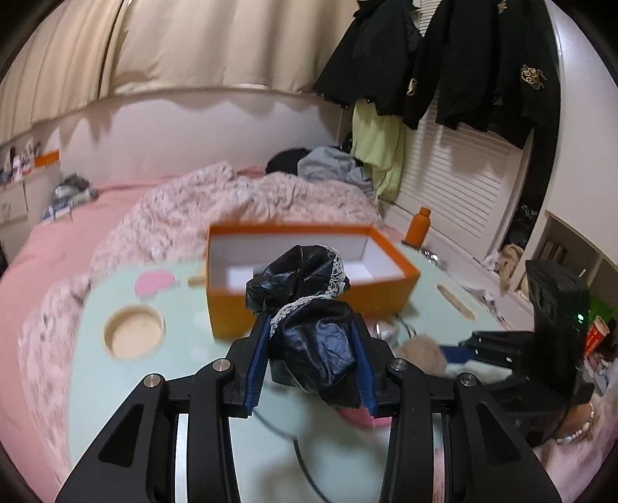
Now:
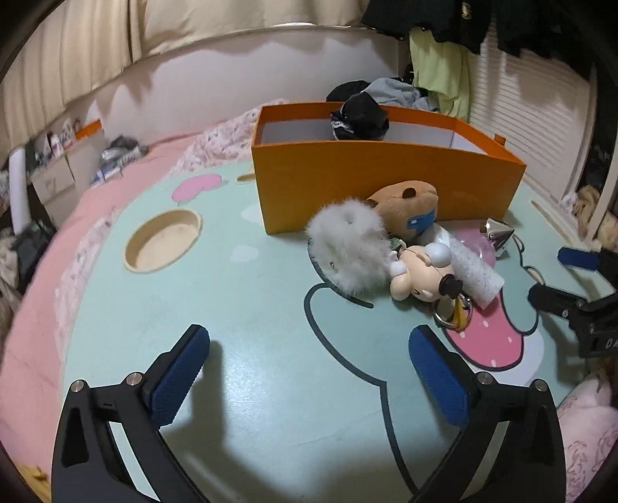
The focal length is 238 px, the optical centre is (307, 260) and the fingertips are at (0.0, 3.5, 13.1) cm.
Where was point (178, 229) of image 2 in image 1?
[142, 321]
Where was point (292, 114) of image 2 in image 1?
[237, 231]
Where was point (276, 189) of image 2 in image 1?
[224, 314]
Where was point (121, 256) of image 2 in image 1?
[100, 341]
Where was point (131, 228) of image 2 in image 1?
[103, 315]
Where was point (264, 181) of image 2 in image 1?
[215, 309]
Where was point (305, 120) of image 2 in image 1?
[247, 235]
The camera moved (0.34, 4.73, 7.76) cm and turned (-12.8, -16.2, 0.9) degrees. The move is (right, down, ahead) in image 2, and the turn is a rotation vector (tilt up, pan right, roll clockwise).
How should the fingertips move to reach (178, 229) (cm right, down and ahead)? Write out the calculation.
Same point in image 1: (142, 321)
Lens distortion: too large to triangulate
Depth by eye ≈ 19.0 cm
Right of the camera ≈ -11.6 cm
Down from the camera ≈ -2.8 cm
From the fingertips = (right, down, depth) - fingertips = (-11.6, -2.8, 19.0) - (0.0, 3.5, 13.1) = (-11.6, -6.3, 5.9) cm
Between the fingers? no
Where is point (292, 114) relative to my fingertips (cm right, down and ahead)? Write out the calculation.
Same point in image 1: (237, 231)
Lens distortion: too large to triangulate
Depth by eye ≈ 21.4 cm
Right of the camera ≈ -1.5 cm
Down from the camera ≈ -15.1 cm
From the fingertips = (right, down, depth) - fingertips = (-1.5, -15.1, 21.4) - (0.0, 3.5, 13.1) = (-1.5, -18.6, 8.3) cm
Between the fingers? no
